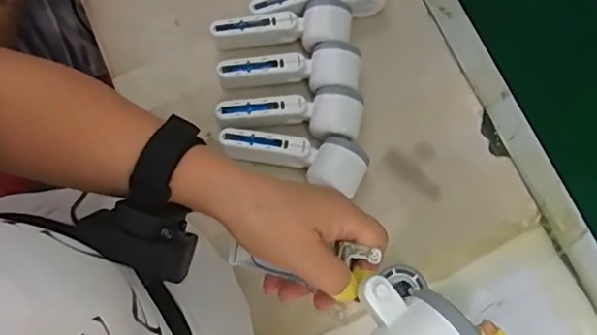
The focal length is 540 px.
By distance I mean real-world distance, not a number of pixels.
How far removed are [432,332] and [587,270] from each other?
37.4 centimetres

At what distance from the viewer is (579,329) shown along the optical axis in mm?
598

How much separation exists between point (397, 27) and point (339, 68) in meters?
0.111

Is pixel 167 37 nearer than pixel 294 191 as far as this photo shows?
No

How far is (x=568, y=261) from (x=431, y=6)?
0.346 meters

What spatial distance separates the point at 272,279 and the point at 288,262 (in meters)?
0.057

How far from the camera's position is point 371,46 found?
0.661 metres

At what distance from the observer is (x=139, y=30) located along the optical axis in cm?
67.1

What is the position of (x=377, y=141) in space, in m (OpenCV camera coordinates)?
(0.095, -0.031, 0.642)

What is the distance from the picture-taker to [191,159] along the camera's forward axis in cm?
33.3

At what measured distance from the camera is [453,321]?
1.092 feet

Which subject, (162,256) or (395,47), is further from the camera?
(395,47)

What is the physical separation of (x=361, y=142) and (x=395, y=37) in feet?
0.475

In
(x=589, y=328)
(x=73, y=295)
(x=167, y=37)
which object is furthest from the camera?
(x=167, y=37)

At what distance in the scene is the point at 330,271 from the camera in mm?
337

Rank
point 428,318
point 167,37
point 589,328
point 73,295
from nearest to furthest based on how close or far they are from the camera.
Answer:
point 73,295
point 428,318
point 589,328
point 167,37

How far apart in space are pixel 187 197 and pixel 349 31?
37.0 cm

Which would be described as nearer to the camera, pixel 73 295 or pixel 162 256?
pixel 73 295

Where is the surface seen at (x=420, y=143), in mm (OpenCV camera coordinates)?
(147, -29, 648)

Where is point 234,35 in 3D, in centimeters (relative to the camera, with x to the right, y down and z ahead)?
(-7.6, -15.8, 63.5)

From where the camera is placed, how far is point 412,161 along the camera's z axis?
64.3 cm

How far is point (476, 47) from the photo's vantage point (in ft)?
2.202

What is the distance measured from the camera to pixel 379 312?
0.329 metres
